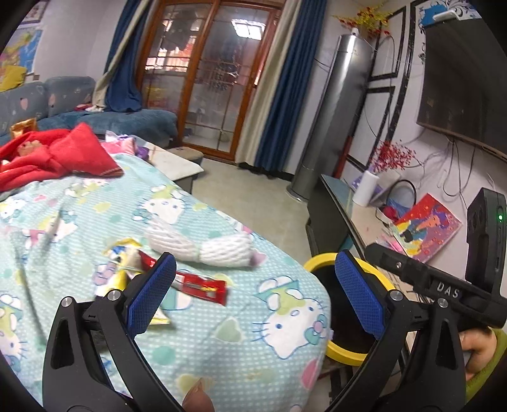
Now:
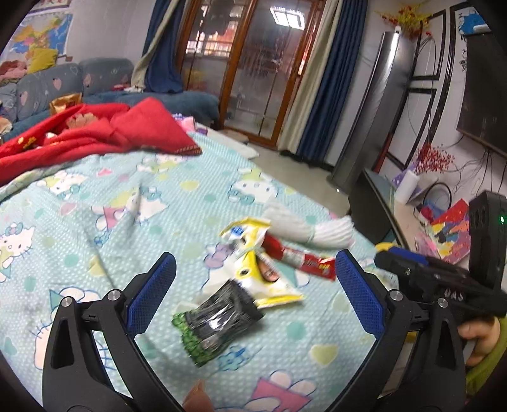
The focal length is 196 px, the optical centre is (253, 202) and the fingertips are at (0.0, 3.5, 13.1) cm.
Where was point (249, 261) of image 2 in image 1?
[119, 281]
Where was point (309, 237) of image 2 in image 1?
[194, 256]
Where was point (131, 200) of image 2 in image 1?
[49, 223]
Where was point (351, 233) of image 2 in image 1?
[251, 250]
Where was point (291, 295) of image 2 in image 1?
[155, 318]
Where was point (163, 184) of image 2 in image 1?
[80, 207]
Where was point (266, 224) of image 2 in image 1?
[139, 244]
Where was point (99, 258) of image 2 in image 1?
[23, 272]
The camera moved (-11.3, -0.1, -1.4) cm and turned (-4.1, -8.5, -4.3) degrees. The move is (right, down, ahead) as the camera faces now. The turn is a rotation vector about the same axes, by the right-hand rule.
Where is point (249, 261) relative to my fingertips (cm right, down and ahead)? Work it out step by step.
Same point in image 1: (119, 281)
Lens distortion: too large to triangulate
Estimated depth ≈ 18.8 cm
Right of the camera ≈ -0.3 cm
Down from the camera ≈ 5.9 cm
From the fingertips = (right, down, depth) - fingertips = (-0.3, 5.9, 18.8) - (0.0, 3.5, 13.1) = (-0.3, 2.4, 5.7) cm
Between the fingers? no
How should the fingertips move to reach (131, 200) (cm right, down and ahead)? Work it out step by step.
Same point in image 1: (49, 223)
Lens distortion: too large to triangulate
Estimated depth ≈ 22.8 cm
Right of the camera ≈ -16.5 cm
Down from the camera ≈ -0.3 cm
From the fingertips = (right, down, depth) - fingertips = (-16.5, -0.3, 22.8) - (0.0, 3.5, 13.1) = (-16.5, -3.8, 9.7) cm
Between the fingers? no
